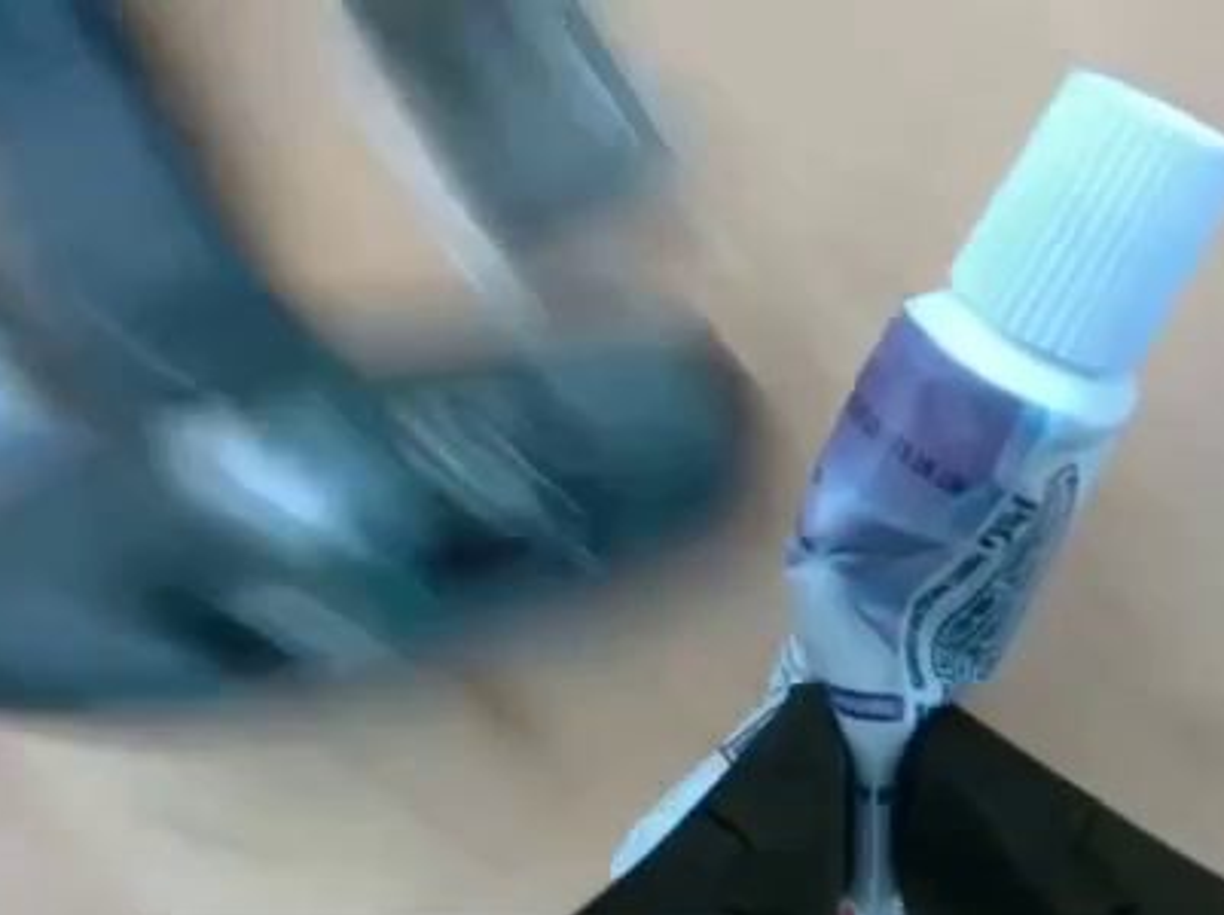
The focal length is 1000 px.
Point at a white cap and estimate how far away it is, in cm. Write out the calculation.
Position in the image: (1079, 257)
Edges: (1025, 347), (1168, 109)
Size in pixels = sqrt((1168 - 1025)**2 + (347 - 109)**2) = 278 px
Real size ~ 2.3 cm
Depth = focal length * real size / size in pixels = 1000 * 2.3 / 278 = 8.3 cm
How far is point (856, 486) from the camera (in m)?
0.094
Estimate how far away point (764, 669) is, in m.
0.150
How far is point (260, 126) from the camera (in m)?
0.173
